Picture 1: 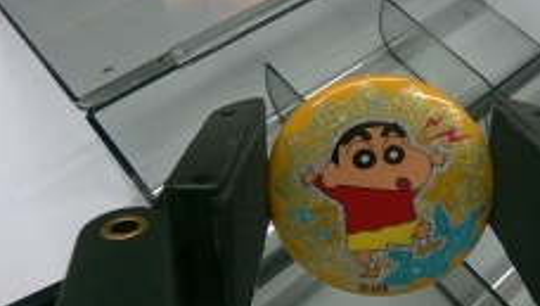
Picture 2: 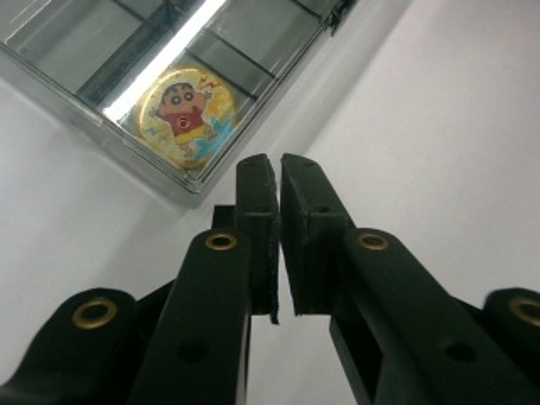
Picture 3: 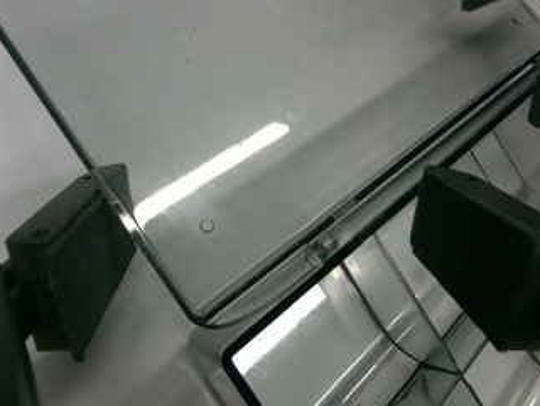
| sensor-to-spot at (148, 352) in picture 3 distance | 4.1 inches |
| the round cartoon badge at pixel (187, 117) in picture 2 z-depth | 6.0 inches |
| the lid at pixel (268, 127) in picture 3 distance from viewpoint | 5.3 inches |
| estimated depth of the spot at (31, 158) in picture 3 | 3.9 inches |
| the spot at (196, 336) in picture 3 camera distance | 4.3 inches |
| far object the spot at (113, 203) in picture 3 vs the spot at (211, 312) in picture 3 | The spot at (211, 312) in picture 3 |
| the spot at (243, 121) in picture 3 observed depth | 5.2 inches |
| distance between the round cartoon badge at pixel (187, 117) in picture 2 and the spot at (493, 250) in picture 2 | 6.2 inches |
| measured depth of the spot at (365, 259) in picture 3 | 5.5 inches |
